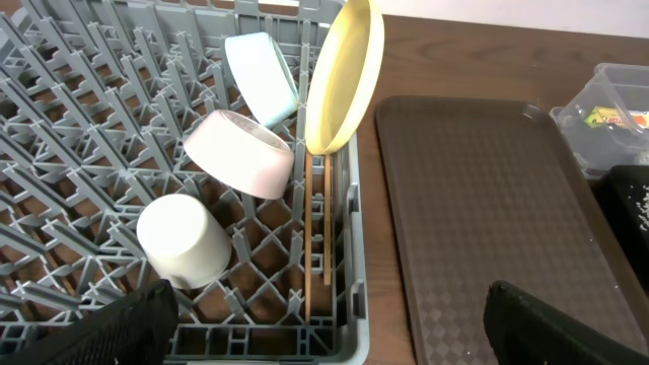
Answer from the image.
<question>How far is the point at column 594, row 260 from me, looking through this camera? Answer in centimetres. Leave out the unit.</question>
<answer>43</answer>
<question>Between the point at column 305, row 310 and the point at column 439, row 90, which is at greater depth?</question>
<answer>point at column 439, row 90</answer>
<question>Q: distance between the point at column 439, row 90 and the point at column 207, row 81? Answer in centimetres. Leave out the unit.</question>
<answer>38</answer>
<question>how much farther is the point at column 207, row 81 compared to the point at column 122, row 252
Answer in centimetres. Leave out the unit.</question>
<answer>15</answer>
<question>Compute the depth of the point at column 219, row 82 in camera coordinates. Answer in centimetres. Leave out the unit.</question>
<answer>42</answer>
